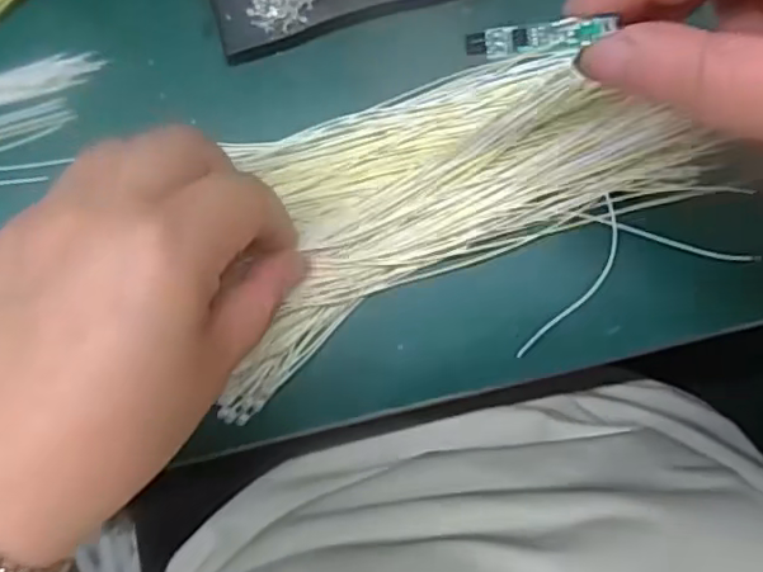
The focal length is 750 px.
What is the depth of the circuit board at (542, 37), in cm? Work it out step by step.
Edge pixels: (464, 48), (618, 24)
True span ≈ 3.9 cm
Apparent span = √((618 − 464)² + (48 − 24)²) = 156 px
Depth = focal length × true span ÷ apparent span = 750 × 3.9 ÷ 156 = 18.8 cm
